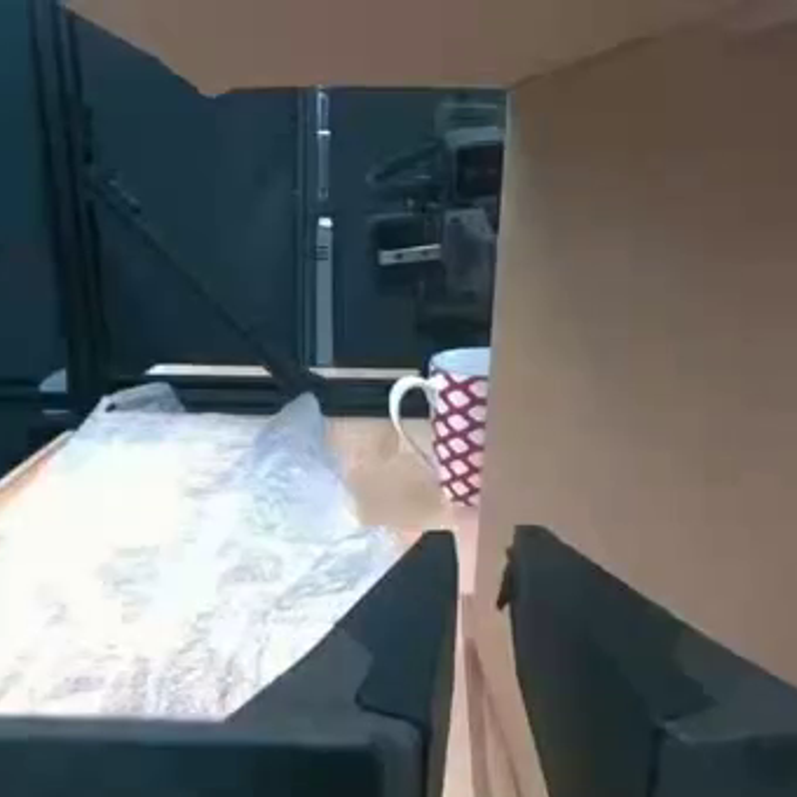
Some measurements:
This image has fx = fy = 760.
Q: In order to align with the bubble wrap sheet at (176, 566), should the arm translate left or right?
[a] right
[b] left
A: b
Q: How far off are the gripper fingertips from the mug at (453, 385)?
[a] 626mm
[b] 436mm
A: b
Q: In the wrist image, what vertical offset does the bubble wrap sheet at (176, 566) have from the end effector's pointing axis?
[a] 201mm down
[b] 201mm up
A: a
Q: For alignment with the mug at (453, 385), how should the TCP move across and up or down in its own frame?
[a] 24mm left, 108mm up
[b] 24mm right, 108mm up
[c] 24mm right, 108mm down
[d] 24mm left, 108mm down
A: c
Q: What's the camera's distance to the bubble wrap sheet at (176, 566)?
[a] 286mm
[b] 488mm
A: b
